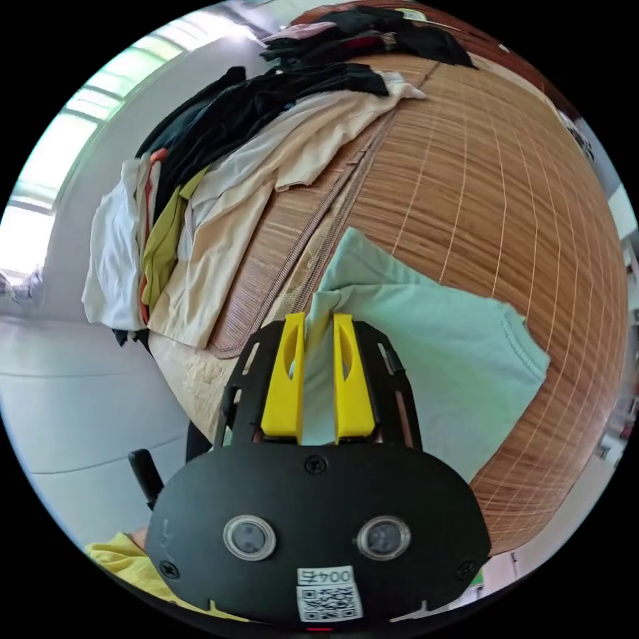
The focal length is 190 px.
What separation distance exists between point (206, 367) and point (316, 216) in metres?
0.278

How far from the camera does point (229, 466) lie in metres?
0.042

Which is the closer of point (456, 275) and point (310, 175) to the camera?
point (456, 275)

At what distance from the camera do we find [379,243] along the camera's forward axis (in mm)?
204

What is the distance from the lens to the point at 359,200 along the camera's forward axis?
217mm

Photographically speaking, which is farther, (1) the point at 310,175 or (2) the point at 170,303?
(2) the point at 170,303

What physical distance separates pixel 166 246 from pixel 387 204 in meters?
0.415

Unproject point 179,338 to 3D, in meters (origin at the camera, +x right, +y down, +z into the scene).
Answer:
(-0.243, 0.023, 0.265)

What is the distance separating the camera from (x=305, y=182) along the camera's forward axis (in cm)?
23.7

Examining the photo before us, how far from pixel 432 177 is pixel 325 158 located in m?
0.167

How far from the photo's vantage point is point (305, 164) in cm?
23.9

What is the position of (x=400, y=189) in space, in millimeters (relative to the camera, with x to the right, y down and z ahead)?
(108, -183, 200)

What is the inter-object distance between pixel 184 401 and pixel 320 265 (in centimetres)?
32.2

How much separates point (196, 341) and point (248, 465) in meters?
0.277

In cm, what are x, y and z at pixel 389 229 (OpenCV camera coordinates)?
(8.3, -11.6, 20.2)

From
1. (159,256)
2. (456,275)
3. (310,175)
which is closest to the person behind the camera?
(456,275)

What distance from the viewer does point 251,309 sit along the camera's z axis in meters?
0.253

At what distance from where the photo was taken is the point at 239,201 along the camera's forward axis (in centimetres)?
26.0

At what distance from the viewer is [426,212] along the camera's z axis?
0.187 meters

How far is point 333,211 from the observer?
0.750 ft

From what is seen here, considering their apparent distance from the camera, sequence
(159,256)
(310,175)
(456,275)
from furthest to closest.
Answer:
(159,256) > (310,175) > (456,275)

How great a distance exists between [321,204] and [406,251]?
13.9 cm

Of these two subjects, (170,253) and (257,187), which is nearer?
(257,187)
